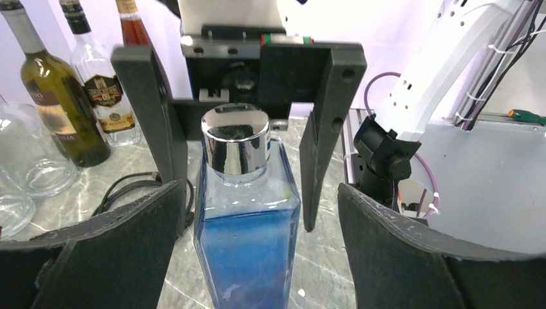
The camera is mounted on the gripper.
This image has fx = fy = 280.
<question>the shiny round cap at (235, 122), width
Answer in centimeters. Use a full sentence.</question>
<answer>Edge to edge, the shiny round cap at (235, 122) spans 3.1 cm.</answer>
